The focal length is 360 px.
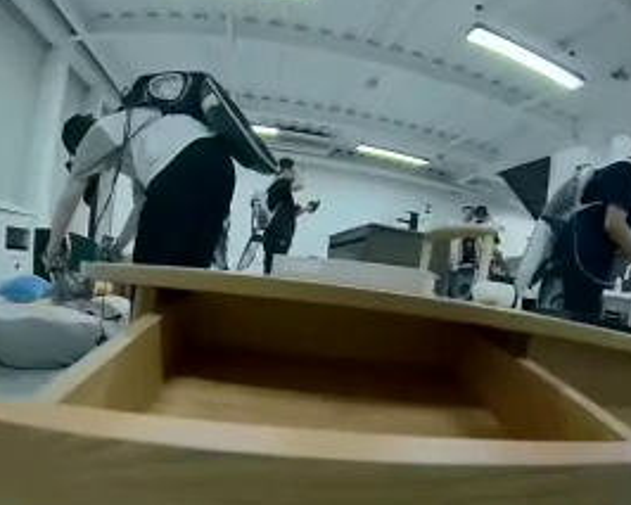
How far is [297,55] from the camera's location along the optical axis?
3987 mm

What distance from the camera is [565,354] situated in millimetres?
316

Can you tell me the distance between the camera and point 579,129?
4072 mm

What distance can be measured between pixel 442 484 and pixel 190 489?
9.1 cm

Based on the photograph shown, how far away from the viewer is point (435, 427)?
0.274m

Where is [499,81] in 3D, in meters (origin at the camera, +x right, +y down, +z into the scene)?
(1.982, -1.963, 3.811)

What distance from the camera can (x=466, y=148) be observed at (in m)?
5.534

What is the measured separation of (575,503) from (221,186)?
1410mm

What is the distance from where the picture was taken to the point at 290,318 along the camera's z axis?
401 mm

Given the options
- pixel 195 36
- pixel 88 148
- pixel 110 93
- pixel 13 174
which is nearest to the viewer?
pixel 88 148

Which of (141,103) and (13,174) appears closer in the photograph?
(141,103)

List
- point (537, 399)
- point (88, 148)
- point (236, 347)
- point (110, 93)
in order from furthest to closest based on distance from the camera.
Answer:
1. point (110, 93)
2. point (88, 148)
3. point (236, 347)
4. point (537, 399)

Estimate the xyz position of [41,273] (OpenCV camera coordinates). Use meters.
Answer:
(-2.014, 0.044, 2.290)

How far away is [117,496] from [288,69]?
4.809m

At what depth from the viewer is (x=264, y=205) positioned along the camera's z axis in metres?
3.552

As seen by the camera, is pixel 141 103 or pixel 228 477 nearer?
pixel 228 477

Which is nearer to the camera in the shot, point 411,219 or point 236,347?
point 236,347

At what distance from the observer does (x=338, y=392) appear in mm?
320

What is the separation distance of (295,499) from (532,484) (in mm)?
95

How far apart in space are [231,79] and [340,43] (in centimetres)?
165.2

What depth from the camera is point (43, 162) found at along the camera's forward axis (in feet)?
9.853

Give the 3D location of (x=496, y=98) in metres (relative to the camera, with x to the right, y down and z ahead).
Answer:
(1.962, -1.778, 3.847)

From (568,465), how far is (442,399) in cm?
23.2
